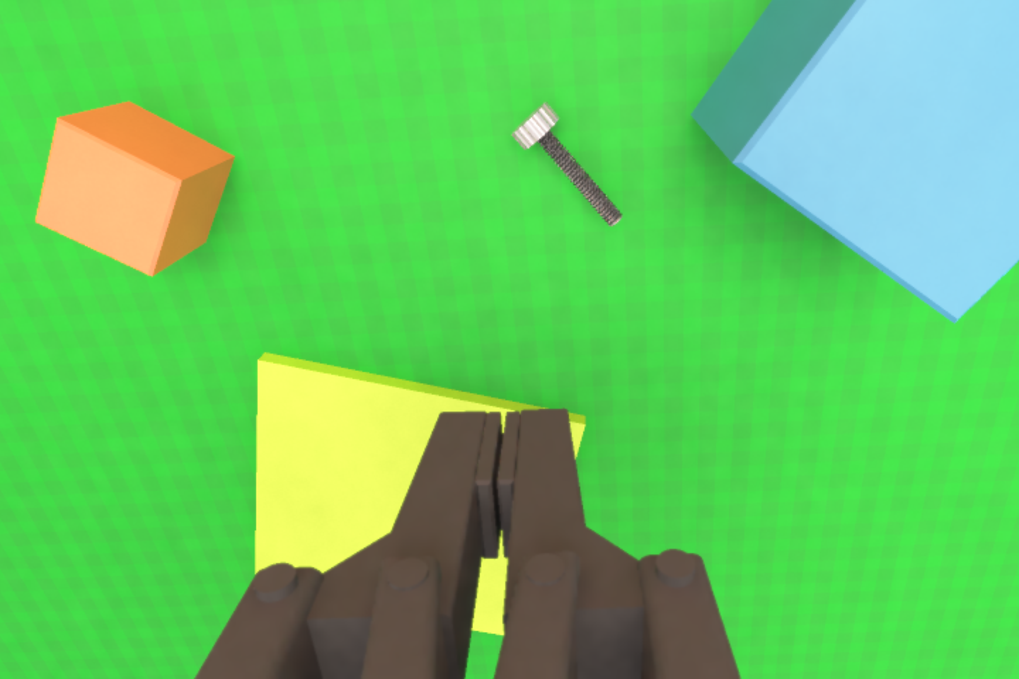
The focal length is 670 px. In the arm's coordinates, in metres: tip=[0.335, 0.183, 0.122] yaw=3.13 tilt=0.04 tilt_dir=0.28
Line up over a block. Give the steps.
Block: pixel (943, 122)
Spot straight below the gripper: (538, 270)
Offset right in the image ~ 0.076 m
Offset up in the image ~ 0.050 m
Image right, in the arm's axes = (cos(yaw), sin(yaw)) = (cos(3.13), sin(3.13)) = (-1.000, 0.012)
Image up, in the arm's axes = (-sin(yaw), cos(yaw)) = (-0.012, -1.000)
Move = offset right * image right + offset up * image up = 0.076 * (-1.000, 0.012) + 0.050 * (-0.012, -1.000) = (-0.077, -0.049) m
Goal = tip + move = (0.335, 0.183) + (-0.077, -0.049) = (0.258, 0.134) m
Length of the move = sqrt((-0.077)**2 + (-0.049)**2) = 0.091 m
Lined up to begin with (within 0.02 m)? 0.091 >= 0.02, so no
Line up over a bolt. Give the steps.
Bolt: pixel (563, 159)
Spot straight below the gripper: (538, 270)
Offset right in the image ~ 0.008 m
Offset up in the image ~ 0.033 m
Image right, in the arm's axes = (cos(yaw), sin(yaw)) = (cos(3.13), sin(3.13)) = (-1.000, 0.012)
Image up, in the arm's axes = (-sin(yaw), cos(yaw)) = (-0.012, -1.000)
Move = offset right * image right + offset up * image up = 0.008 * (-1.000, 0.012) + 0.033 * (-0.012, -1.000) = (-0.008, -0.033) m
Goal = tip + move = (0.335, 0.183) + (-0.008, -0.033) = (0.327, 0.150) m
Length of the move = sqrt((-0.008)**2 + (-0.033)**2) = 0.034 m
Lined up to begin with (within 0.02 m)? 0.034 >= 0.02, so no
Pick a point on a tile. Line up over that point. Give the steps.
Tile: pixel (351, 463)
Spot straight below the gripper: (538, 270)
Offset right in the image ~ -0.063 m
Offset up in the image ~ -0.064 m
Image right, in the arm's axes = (cos(yaw), sin(yaw)) = (cos(3.13), sin(3.13)) = (-1.000, 0.012)
Image up, in the arm's axes = (-sin(yaw), cos(yaw)) = (-0.012, -1.000)
Move = offset right * image right + offset up * image up = -0.063 * (-1.000, 0.012) + (-0.064) * (-0.012, -1.000) = (0.064, 0.063) m
Goal = tip + move = (0.335, 0.183) + (0.064, 0.063) = (0.399, 0.246) m
Length of the move = sqrt(0.064**2 + 0.063**2) = 0.090 m
Lined up to begin with (within 0.02 m)? 0.090 >= 0.02, so no
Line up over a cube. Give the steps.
Cube: pixel (132, 186)
Spot straight below the gripper: (538, 270)
Offset right in the image ~ -0.090 m
Offset up in the image ~ 0.033 m
Image right, in the arm's axes = (cos(yaw), sin(yaw)) = (cos(3.13), sin(3.13)) = (-1.000, 0.012)
Image up, in the arm's axes = (-sin(yaw), cos(yaw)) = (-0.012, -1.000)
Move = offset right * image right + offset up * image up = -0.090 * (-1.000, 0.012) + 0.033 * (-0.012, -1.000) = (0.090, -0.034) m
Goal = tip + move = (0.335, 0.183) + (0.090, -0.034) = (0.425, 0.149) m
Length of the move = sqrt(0.090**2 + (-0.034)**2) = 0.096 m
Lined up to begin with (within 0.02 m)? 0.096 >= 0.02, so no
